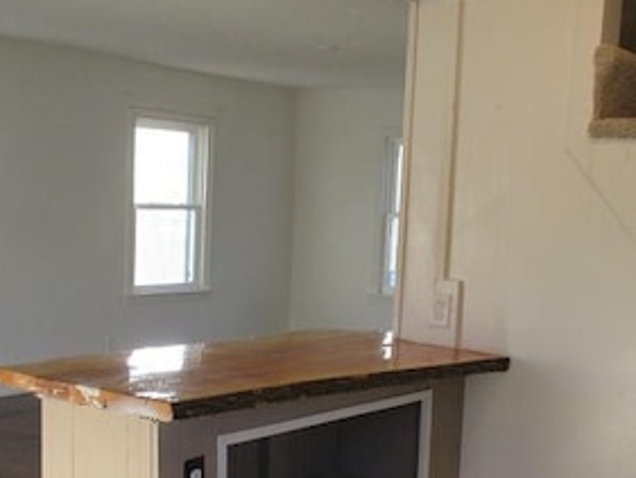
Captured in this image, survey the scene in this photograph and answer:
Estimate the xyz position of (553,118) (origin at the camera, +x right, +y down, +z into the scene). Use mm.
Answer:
(685, -344, 3026)

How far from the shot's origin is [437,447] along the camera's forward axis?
3.09 m

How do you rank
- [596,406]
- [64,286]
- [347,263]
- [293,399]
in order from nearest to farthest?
1. [293,399]
2. [596,406]
3. [64,286]
4. [347,263]

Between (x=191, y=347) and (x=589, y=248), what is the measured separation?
1178mm

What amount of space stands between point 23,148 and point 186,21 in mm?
1694

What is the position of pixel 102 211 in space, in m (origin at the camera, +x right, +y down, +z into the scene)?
(-1.46, -0.18, 7.04)

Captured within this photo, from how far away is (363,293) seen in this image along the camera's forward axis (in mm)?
8233

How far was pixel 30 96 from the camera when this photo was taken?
656cm

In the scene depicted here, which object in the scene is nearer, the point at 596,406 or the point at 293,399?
the point at 293,399

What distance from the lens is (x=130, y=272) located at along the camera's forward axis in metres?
7.29

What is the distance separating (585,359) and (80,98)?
4697mm

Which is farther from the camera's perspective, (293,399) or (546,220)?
(546,220)

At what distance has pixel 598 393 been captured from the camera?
2952 mm

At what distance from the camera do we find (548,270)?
3.04m

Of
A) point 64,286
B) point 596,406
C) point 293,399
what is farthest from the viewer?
point 64,286

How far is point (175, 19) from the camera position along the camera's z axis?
5.40 m

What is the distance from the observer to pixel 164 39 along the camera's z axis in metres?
6.15

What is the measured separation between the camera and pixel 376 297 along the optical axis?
26.7ft

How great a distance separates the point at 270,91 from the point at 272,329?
1.94 meters

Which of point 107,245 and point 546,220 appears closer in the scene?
point 546,220

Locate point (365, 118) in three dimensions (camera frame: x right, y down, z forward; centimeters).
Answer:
(38, -93, 821)

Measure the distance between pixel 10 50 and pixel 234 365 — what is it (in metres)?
4.45

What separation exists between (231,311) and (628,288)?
5580 millimetres
